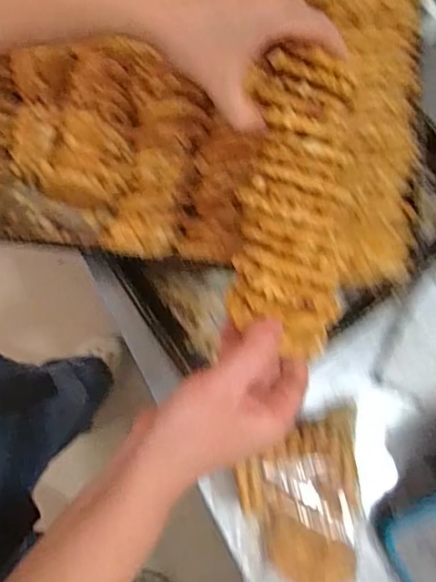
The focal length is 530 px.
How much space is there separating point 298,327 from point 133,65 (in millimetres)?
355

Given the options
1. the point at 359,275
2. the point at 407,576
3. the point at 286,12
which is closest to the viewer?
the point at 286,12

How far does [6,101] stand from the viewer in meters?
0.534

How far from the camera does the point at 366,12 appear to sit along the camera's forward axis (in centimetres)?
49.0

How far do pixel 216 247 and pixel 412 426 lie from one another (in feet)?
0.968

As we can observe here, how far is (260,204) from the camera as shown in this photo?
365mm

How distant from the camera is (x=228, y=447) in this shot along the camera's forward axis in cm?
33.5

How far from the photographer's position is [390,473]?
0.575 m

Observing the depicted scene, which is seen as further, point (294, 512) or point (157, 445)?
point (294, 512)

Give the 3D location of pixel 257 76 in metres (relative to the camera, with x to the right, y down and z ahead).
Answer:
(0.027, -0.151, 0.353)

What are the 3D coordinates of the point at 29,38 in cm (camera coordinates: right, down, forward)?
(-12.7, -17.0, 33.9)

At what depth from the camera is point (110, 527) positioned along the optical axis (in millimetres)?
318

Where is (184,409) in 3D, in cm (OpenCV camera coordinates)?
(-2.0, 6.9, 32.7)

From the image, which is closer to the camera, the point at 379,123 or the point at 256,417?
the point at 256,417

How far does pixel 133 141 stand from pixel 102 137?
0.104 ft

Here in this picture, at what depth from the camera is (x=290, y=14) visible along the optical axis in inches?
12.66

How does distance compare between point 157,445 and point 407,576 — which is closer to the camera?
point 157,445

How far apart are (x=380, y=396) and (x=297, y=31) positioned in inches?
16.16

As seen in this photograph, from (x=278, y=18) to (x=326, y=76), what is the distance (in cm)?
5.8

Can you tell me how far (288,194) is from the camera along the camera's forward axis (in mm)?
365

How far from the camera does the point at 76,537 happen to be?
319 millimetres

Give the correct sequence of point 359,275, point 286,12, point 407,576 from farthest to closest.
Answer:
point 407,576
point 359,275
point 286,12

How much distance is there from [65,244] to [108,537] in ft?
1.019
